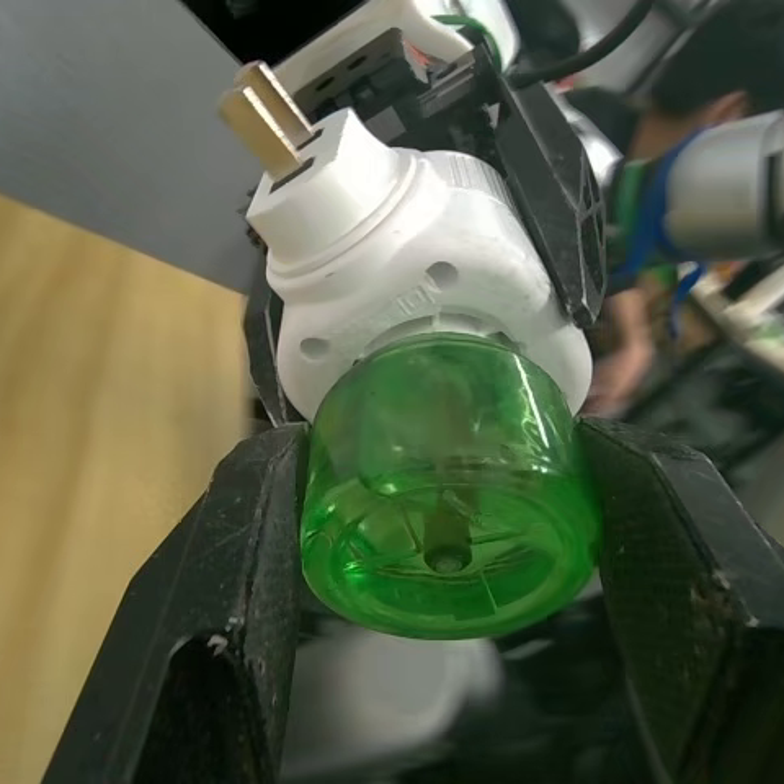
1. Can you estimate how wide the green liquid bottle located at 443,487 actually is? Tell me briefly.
About 3.9 centimetres, judging by the image.
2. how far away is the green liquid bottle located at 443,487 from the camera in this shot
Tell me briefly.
The camera is 8.4 centimetres from the green liquid bottle located at 443,487.
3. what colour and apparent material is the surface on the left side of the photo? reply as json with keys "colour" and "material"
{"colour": "light yellowish brown", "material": "looks like wood"}
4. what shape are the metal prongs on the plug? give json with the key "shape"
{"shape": "flat, straight parallel blades"}
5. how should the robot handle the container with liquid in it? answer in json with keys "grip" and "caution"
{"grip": "hold it gently but firmly by its sides", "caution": "don't squeeze too hard, and keep it upright so it doesn't leak"}
